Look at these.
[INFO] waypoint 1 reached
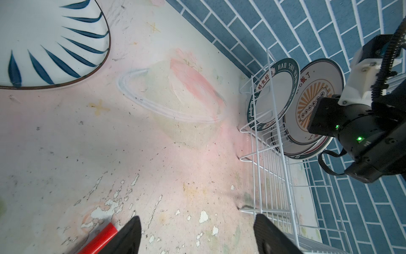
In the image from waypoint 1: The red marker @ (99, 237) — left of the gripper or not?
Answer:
Yep
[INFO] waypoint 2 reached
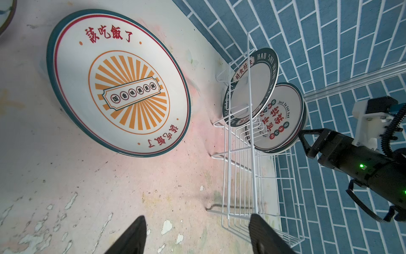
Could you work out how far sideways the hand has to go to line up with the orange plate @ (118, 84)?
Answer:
Left 117 mm
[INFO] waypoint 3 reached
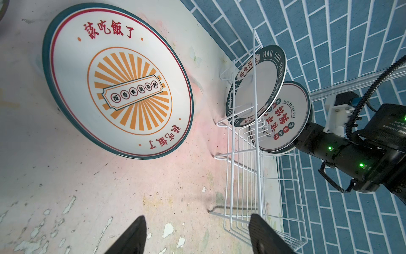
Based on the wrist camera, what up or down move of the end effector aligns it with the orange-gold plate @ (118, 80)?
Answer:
Up 65 mm
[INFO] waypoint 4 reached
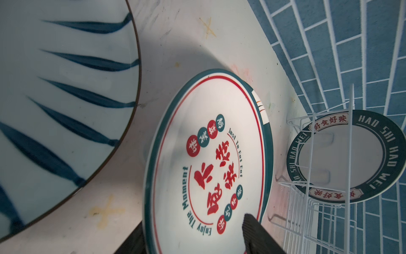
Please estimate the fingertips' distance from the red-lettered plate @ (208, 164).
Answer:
67 mm
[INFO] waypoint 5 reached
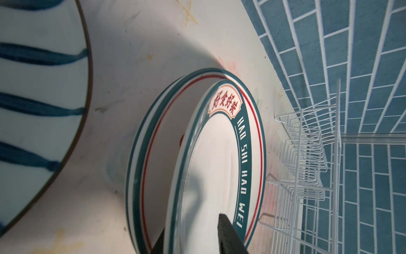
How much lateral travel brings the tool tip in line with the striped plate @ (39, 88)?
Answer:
Left 82 mm
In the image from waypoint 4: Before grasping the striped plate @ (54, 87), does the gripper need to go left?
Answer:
Yep
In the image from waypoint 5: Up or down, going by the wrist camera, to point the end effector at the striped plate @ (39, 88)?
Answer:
Up
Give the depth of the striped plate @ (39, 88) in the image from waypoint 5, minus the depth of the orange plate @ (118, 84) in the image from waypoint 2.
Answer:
-142 mm
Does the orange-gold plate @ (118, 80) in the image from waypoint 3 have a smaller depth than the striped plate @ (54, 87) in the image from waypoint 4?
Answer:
Nope
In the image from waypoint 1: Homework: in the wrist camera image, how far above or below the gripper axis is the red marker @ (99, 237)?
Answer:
Down 73 mm
